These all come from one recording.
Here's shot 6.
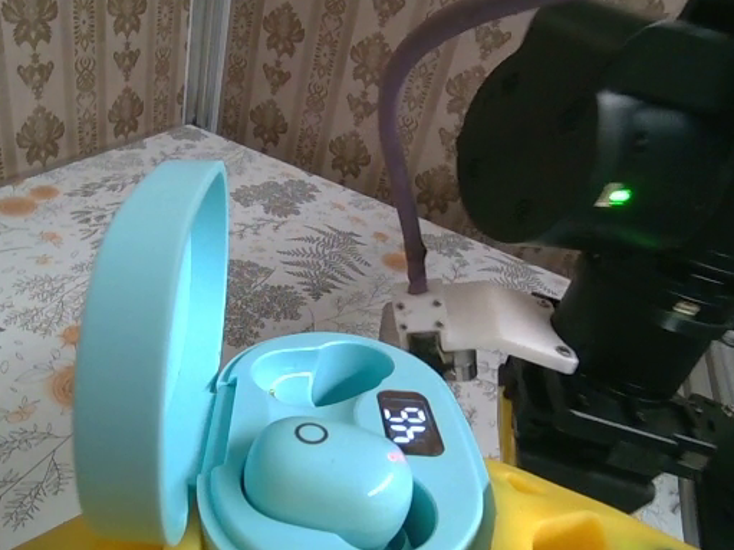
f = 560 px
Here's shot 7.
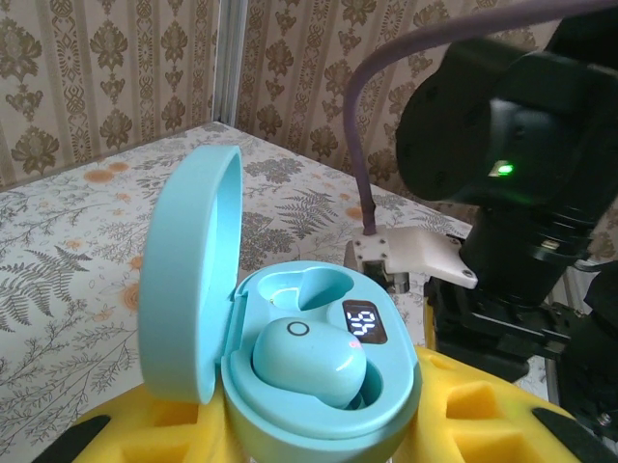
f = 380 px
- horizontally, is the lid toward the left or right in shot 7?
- left
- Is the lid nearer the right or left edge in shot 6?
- left
